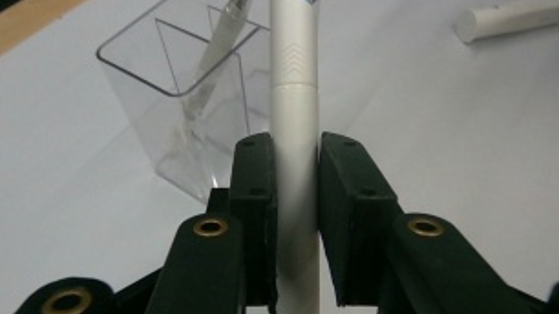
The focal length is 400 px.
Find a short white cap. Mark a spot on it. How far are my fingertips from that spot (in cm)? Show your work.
Where the fingertips would meet: at (304, 209), depth ≈ 11.2 cm
Short white cap: at (512, 17), depth ≈ 32.3 cm
Ahead = object depth - fingertip depth = 32.3 - 11.2 = 21.1 cm
Right of the fingertips ≈ 19.2 cm
Down from the fingertips ≈ -14.5 cm
Straight-line distance = √(ahead² + right² + down²) = √(21.1² + 19.2² + (-14.5)²) = 32.0 cm
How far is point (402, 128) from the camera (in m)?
0.29
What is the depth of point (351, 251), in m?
0.08
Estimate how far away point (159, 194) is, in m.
0.27
